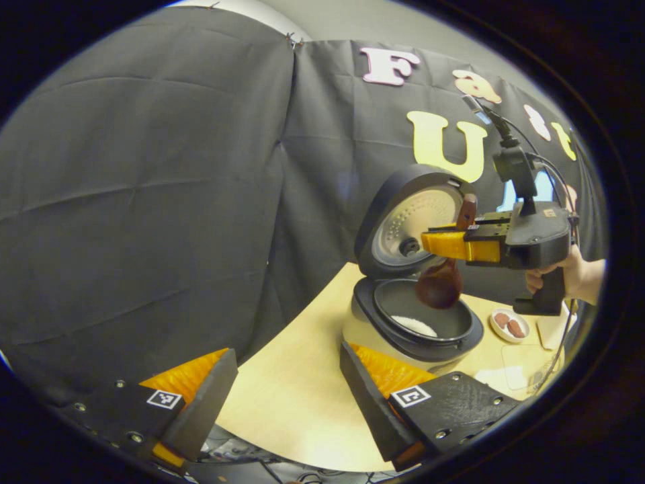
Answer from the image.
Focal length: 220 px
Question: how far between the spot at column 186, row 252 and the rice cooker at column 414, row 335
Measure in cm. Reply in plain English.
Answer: In the real scene, the spot at column 186, row 252 and the rice cooker at column 414, row 335 are separated by 68.4 cm, point to point.

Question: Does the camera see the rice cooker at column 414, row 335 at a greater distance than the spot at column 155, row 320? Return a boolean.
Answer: false

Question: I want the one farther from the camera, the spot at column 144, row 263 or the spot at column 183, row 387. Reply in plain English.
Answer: Of the spot at column 144, row 263 and the spot at column 183, row 387, the camera is farther from the spot at column 144, row 263.

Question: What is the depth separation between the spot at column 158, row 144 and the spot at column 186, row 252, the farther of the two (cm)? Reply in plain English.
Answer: Taking the spot at column 158, row 144 as the reference, the spot at column 186, row 252 is farther away by 17.1 cm.

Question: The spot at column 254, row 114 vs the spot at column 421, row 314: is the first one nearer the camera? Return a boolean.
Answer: false

